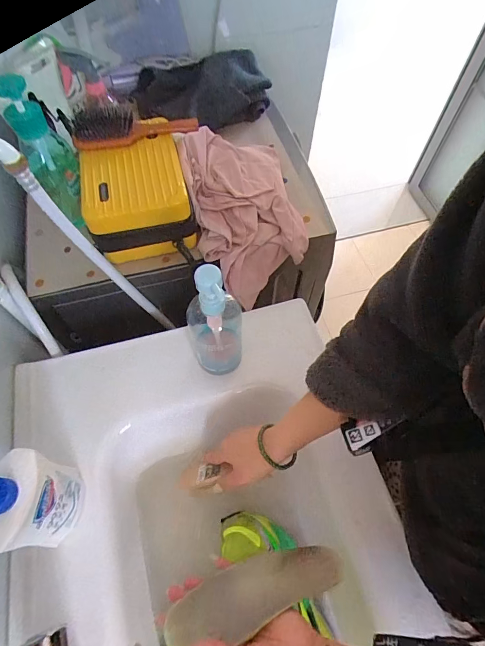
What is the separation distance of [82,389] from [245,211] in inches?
14.76

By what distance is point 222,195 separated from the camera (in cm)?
58.8

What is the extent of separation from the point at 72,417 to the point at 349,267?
127.1 cm

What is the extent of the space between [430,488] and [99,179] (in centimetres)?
58.5

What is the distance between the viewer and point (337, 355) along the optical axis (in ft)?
1.273

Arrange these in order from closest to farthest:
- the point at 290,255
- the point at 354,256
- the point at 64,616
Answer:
1. the point at 64,616
2. the point at 290,255
3. the point at 354,256

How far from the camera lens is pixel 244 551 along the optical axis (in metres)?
0.485

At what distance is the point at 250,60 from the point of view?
0.735 metres

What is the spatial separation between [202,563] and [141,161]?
596 millimetres

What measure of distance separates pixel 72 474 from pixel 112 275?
0.281 metres

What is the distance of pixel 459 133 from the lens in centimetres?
182.3

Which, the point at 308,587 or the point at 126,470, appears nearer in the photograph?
the point at 308,587

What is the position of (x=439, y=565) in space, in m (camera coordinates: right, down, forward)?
(0.188, 0.232, 0.345)

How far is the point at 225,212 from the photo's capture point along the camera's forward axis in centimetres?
58.8

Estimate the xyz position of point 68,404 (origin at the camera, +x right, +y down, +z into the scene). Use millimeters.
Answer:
(-252, 118, 521)

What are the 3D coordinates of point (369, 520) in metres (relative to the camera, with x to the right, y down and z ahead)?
(0.161, 0.251, 0.457)

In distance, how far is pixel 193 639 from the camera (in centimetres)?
37.2

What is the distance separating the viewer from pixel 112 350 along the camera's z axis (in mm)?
563

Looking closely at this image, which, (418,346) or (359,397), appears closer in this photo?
(418,346)

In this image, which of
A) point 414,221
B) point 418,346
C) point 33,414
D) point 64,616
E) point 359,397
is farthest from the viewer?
point 414,221

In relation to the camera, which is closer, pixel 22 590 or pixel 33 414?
pixel 22 590

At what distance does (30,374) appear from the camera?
0.531 metres

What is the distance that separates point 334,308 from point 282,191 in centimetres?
93.5
